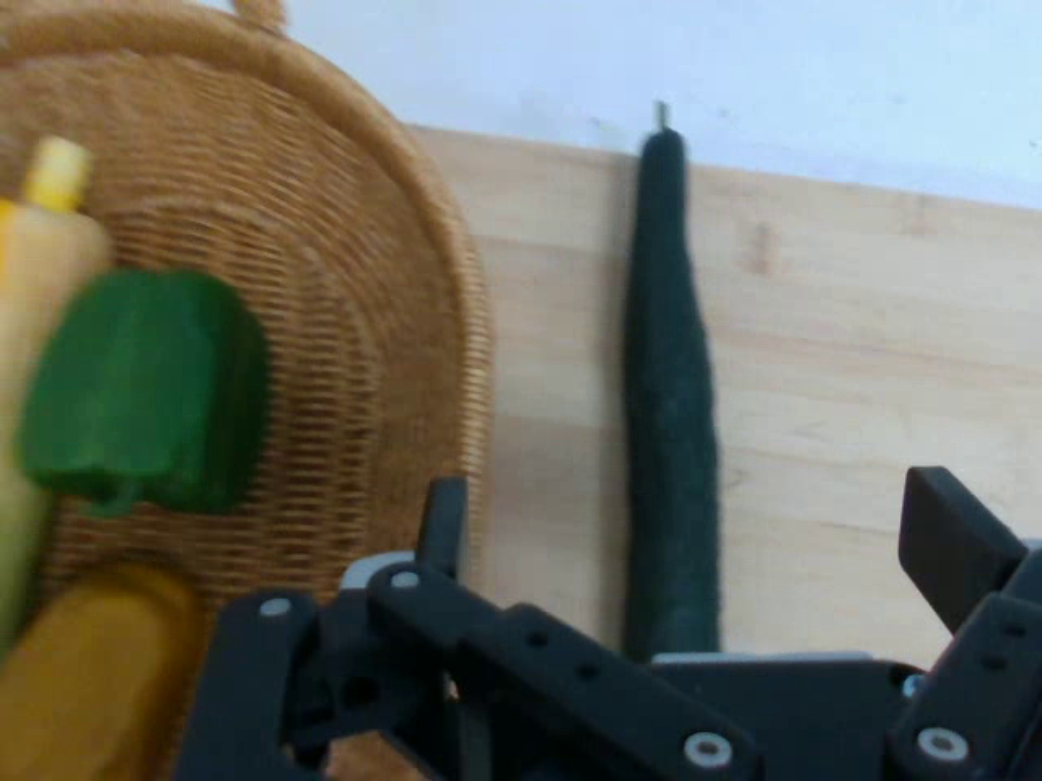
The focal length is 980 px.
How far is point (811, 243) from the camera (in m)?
0.403
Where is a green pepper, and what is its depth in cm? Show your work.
Pixel: (148, 391)
Opposite edges: (143, 499), (149, 270)
Size in pixels = √((149 − 143)² + (499 − 270)²) = 229 px
Physical size ≈ 7.7 cm
Distance from the camera = focal length × physical size / size in pixels = 980 × 7.7 / 229 = 33.0 cm
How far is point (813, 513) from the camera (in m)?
0.375
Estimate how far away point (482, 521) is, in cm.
37.1
